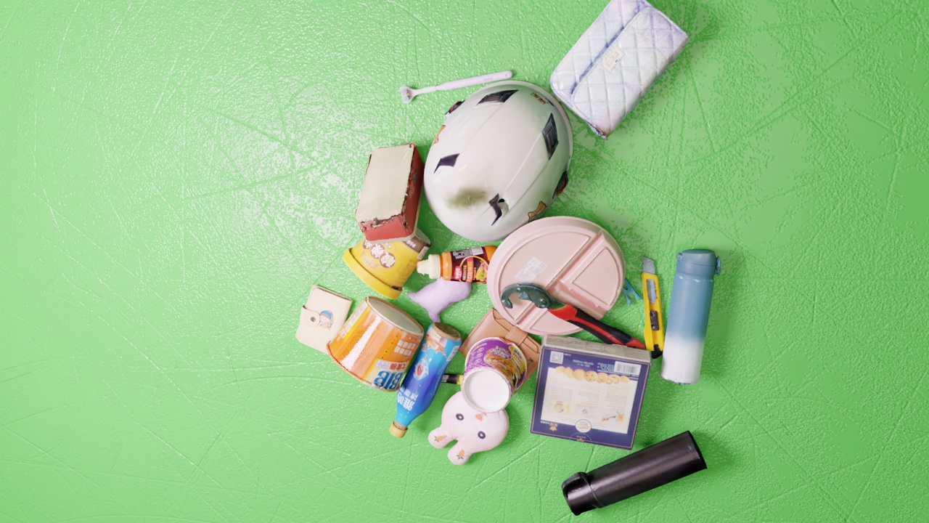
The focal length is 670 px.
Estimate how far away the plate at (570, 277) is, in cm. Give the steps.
Edges: (486, 277), (624, 277)
Real size parallel to the image plane: about 22.6 cm
Size in pixels = 624 - 486 = 138 px
Depth = focal length * real size / size in pixels = 670 * 22.6 / 138 = 109.7 cm
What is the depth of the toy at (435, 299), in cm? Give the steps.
Edges: (430, 318), (470, 282)
Real size parallel to the image plane: about 9.4 cm
Size in pixels = sqrt((470 - 430)^2 + (318 - 282)^2) = 54 px
Depth = focal length * real size / size in pixels = 670 * 9.4 / 54 = 116.6 cm
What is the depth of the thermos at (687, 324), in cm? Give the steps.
Edges: (700, 249), (680, 383)
Real size parallel to the image plane: about 22.2 cm
Size in pixels = sqrt((700 - 680)^2 + (383 - 249)^2) = 135 px
Depth = focal length * real size / size in pixels = 670 * 22.2 / 135 = 110.2 cm
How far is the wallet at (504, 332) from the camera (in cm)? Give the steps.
Edges: (473, 328), (534, 371)
Real size parallel to the image plane: about 13.1 cm
Size in pixels = sqrt((534 - 473)^2 + (371 - 328)^2) = 75 px
Depth = focal length * real size / size in pixels = 670 * 13.1 / 75 = 117.0 cm
